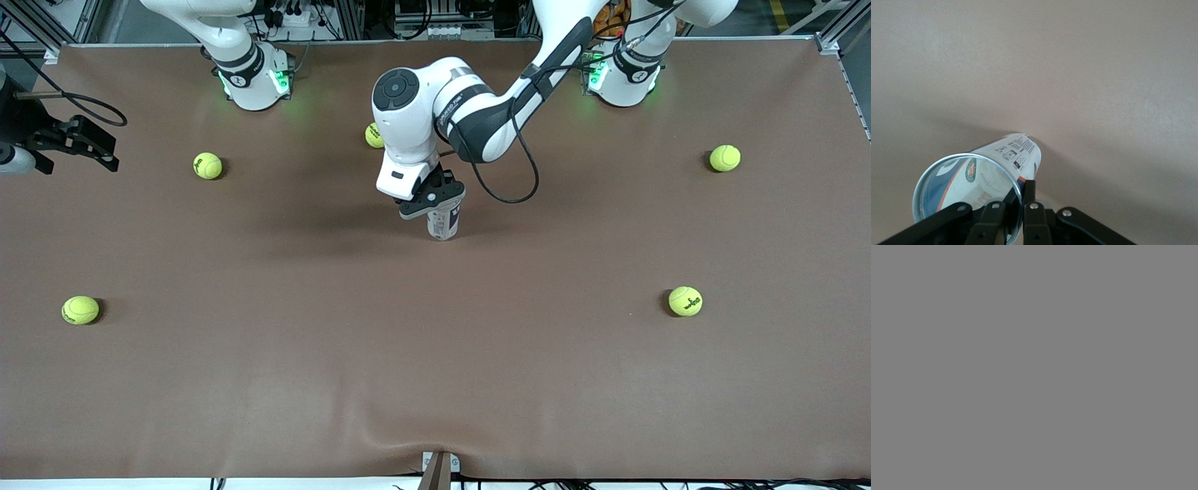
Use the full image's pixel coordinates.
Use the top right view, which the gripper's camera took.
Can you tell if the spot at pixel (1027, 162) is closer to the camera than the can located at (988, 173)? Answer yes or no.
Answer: Yes
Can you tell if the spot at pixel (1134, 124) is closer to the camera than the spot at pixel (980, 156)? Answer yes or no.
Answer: No
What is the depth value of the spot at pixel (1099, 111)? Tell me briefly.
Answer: 32.1 centimeters, roughly.
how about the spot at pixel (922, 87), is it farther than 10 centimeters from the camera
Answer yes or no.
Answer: Yes
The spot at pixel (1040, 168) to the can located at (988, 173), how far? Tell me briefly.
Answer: About 12.1 centimeters apart.
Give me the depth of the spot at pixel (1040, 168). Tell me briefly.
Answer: Somewhere near 33.5 centimeters.
